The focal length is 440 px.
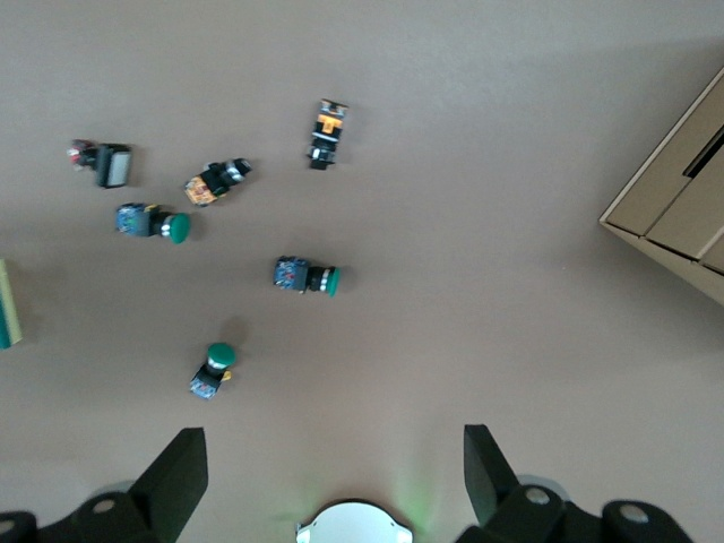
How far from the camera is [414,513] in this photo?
2.317 feet

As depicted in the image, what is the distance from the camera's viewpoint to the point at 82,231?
1.825ft

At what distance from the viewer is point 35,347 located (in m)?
0.616

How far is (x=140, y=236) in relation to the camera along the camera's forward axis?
0.558 metres

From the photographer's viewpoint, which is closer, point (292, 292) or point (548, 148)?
point (548, 148)

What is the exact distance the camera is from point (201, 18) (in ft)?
1.555

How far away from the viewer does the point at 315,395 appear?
2.079 feet

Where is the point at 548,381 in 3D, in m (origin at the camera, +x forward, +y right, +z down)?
(0.619, 0.261, 0.154)

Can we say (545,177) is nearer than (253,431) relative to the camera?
Yes

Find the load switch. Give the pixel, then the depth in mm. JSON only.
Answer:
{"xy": [6, 303], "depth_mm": 579}

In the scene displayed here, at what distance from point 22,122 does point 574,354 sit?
2.493 feet

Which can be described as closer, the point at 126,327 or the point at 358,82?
the point at 358,82

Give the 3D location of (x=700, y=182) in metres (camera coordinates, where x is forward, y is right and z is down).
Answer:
(0.420, 0.325, -0.088)

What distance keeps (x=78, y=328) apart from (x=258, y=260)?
0.280 metres

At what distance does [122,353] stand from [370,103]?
18.91 inches

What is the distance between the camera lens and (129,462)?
26.91 inches

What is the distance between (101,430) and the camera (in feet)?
2.175

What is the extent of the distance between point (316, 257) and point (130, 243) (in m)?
0.240
